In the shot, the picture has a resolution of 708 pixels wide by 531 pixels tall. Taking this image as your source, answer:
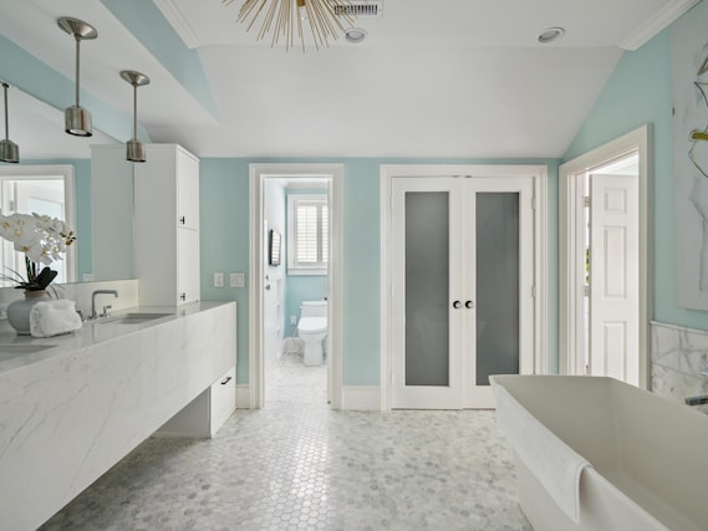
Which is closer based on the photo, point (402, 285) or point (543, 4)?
point (543, 4)

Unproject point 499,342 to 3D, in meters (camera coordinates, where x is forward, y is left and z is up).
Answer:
(2.94, -1.25, -0.66)

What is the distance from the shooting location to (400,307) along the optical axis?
2.93m

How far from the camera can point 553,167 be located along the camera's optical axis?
2876 millimetres

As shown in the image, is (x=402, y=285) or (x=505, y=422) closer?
(x=505, y=422)

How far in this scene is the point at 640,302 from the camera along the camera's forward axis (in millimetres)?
1966

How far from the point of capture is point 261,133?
2707 millimetres

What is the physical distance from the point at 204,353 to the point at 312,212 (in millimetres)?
2922

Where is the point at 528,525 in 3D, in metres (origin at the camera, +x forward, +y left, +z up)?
(1.64, -0.84, -1.25)

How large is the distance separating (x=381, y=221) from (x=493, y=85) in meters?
1.26

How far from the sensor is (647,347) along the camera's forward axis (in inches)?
75.1

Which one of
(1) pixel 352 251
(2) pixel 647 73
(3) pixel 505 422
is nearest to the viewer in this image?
(3) pixel 505 422

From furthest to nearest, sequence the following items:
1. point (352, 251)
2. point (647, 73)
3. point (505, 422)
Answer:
point (352, 251)
point (647, 73)
point (505, 422)

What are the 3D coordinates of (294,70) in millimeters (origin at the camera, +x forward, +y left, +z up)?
(2291, 394, 1293)

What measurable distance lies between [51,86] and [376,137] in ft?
6.50

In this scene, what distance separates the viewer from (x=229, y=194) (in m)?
2.91

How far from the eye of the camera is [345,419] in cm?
274

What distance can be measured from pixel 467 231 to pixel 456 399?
1430 millimetres

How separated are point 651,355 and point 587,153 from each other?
143 centimetres

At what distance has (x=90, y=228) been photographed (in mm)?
2050

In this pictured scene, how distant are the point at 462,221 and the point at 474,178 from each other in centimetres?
39

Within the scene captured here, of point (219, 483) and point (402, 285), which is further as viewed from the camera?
point (402, 285)

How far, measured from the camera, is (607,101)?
2294 mm
